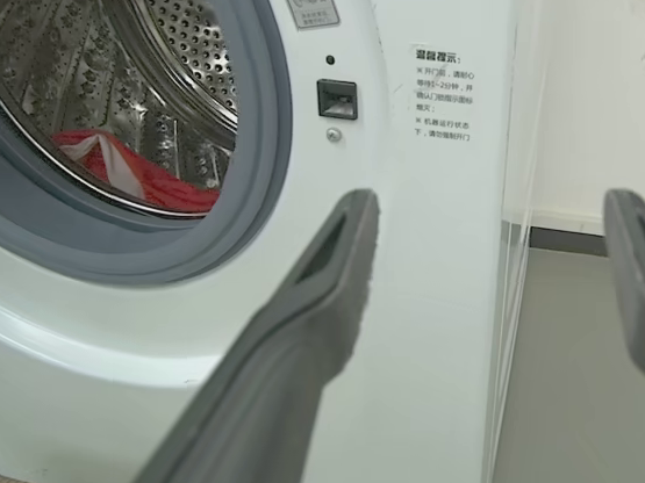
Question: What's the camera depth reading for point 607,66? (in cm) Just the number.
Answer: 78.0

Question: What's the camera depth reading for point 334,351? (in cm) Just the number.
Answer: 8.9

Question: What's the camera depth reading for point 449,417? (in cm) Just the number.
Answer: 40.9

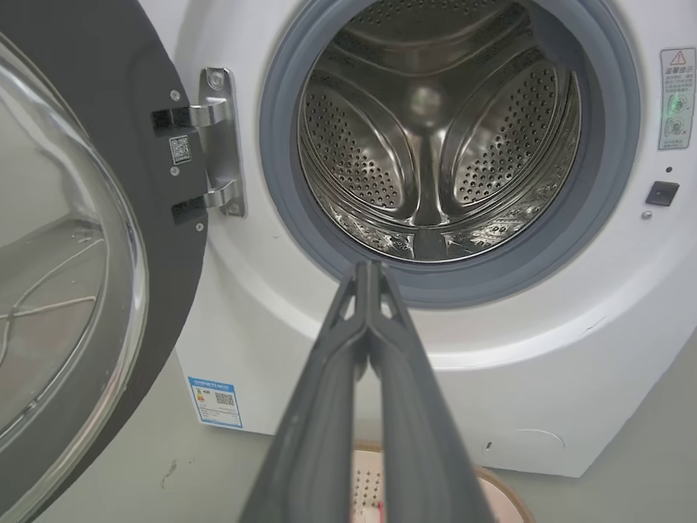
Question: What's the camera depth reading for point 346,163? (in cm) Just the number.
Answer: 75.1

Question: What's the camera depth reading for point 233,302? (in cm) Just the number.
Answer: 43.5

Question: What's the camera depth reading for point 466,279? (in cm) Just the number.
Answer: 40.7

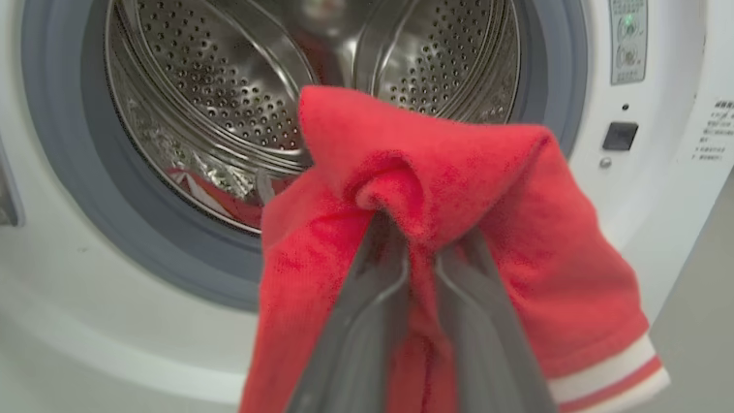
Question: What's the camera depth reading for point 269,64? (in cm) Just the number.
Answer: 67.5

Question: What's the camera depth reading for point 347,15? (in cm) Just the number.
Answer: 64.1

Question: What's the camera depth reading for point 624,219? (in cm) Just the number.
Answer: 35.9

